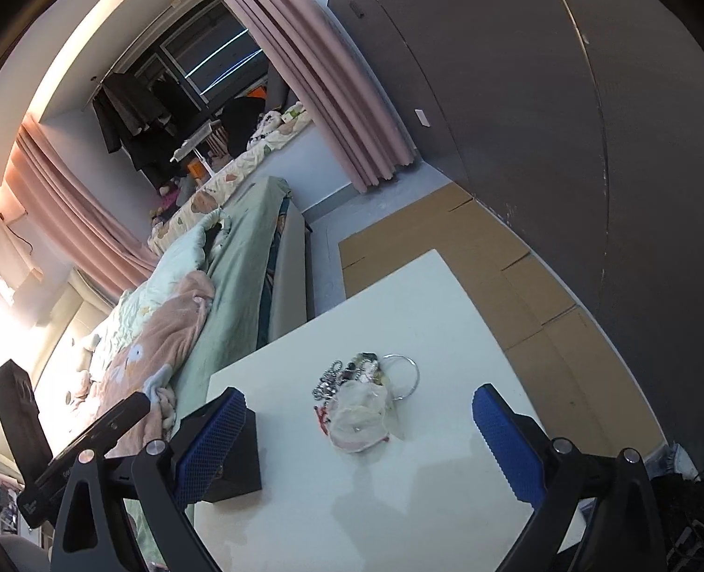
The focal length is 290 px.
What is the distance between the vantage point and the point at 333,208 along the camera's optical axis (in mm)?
1861

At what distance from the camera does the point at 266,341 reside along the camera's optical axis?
754 mm

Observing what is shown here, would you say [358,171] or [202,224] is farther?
[358,171]

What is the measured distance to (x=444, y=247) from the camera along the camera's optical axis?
105.4 cm

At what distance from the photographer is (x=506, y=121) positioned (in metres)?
0.557

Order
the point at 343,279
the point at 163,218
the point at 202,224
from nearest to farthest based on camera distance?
the point at 202,224 → the point at 343,279 → the point at 163,218

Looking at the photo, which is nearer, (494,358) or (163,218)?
(494,358)

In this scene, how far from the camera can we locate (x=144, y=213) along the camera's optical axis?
198.3cm

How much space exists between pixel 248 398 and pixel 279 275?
0.680 meters

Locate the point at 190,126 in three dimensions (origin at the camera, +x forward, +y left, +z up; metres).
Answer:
(2.098, 1.529, 1.543)

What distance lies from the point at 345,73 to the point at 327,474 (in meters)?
1.696

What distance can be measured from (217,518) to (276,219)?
1.207 metres

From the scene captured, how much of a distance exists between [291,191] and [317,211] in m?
0.220

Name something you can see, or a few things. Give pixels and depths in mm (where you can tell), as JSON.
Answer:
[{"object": "box", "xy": [240, 456], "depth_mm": 268}, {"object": "silver ring", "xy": [405, 373]}, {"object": "thin plastic bag", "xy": [361, 417], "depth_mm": 250}]

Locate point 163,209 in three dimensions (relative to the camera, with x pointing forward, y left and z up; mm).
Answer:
(2121, 1699, 716)

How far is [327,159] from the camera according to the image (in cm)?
166.8

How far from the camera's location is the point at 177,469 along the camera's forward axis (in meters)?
0.061

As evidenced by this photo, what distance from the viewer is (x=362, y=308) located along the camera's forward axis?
14.90 inches
